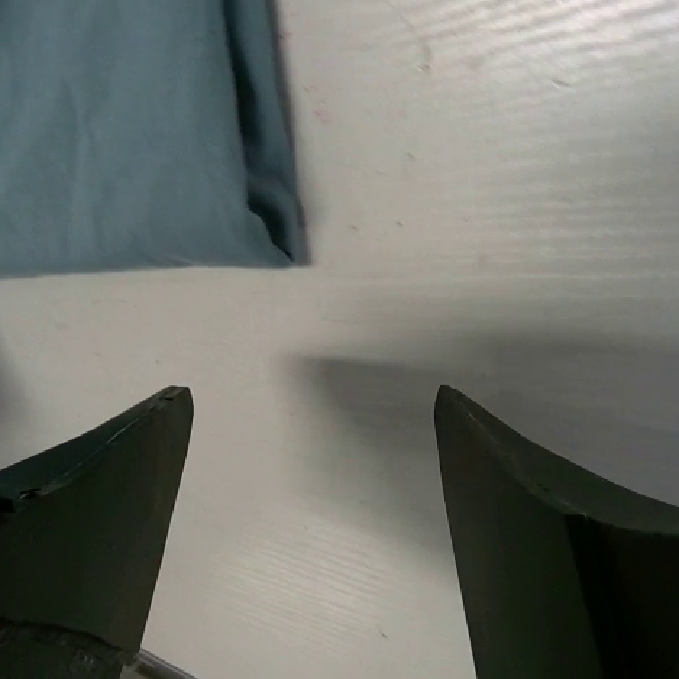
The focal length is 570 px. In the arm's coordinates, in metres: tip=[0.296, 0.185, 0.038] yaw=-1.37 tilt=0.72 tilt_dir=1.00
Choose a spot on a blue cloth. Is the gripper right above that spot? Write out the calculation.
Blue cloth: at (67, 128)
Spot straight below the gripper: (363, 366)
Error right in the image ≈ -0.097 m
Error up in the image ≈ 0.065 m
Image right, in the arm's axes = (cos(yaw), sin(yaw)) = (cos(-1.37), sin(-1.37)) = (0.199, -0.980)
Image up, in the arm's axes = (-sin(yaw), cos(yaw)) = (0.980, 0.199)
Move = error right × image right + error up × image up = -0.097 × (0.199, -0.980) + 0.065 × (0.980, 0.199) = (0.044, 0.108) m
Goal = tip + move = (0.296, 0.185) + (0.044, 0.108) = (0.340, 0.293) m
Distance to move = √(0.044² + 0.108²) = 0.117 m
Lined up (within 0.02 m)? 0.117 ≥ 0.02, so no
